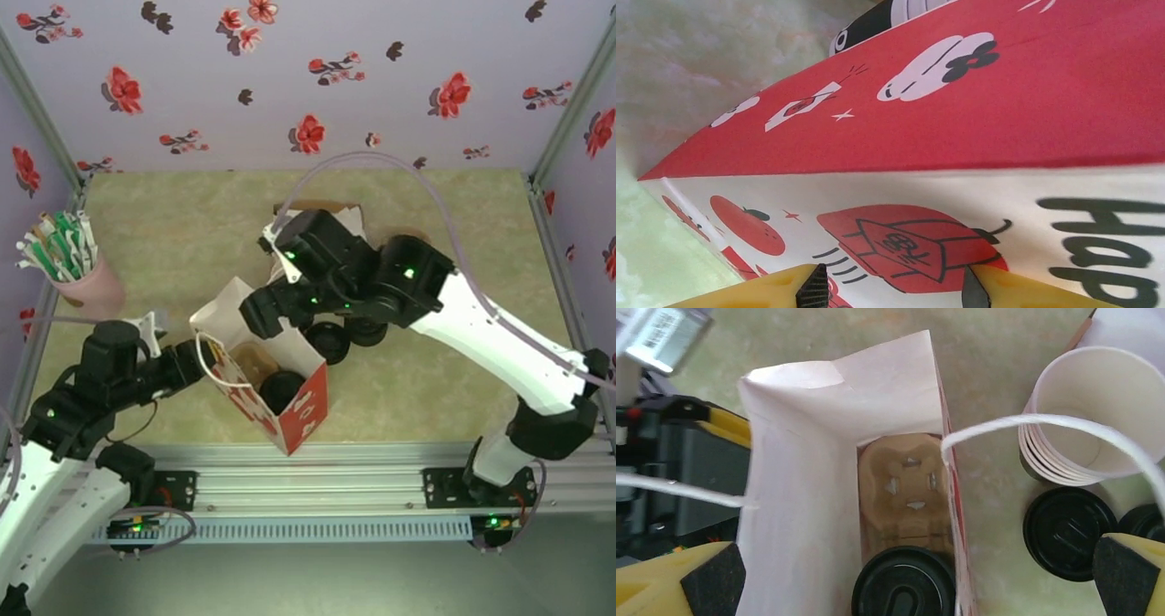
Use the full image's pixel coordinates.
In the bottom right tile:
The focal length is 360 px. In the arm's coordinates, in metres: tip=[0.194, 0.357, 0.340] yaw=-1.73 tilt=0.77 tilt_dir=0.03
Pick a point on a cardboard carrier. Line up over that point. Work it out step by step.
Cardboard carrier: at (901, 478)
Going straight down, the gripper lands at: (972, 537)
Gap right in the image ≈ -0.070 m
Gap up in the image ≈ 0.064 m
Image right, in the arm's axes = (cos(yaw), sin(yaw)) = (cos(-1.73), sin(-1.73)) = (-0.159, -0.987)
Image up, in the arm's axes = (-sin(yaw), cos(yaw)) = (0.987, -0.159)
Move = gap right × image right + gap up × image up = -0.070 × (-0.159, -0.987) + 0.064 × (0.987, -0.159) = (0.074, 0.059) m
Target = tip + move = (0.194, 0.357) + (0.074, 0.059) = (0.268, 0.416) m
Length of the move = √(0.074² + 0.059²) = 0.095 m
Already lined up (within 0.02 m)? 0.095 ≥ 0.02, so no
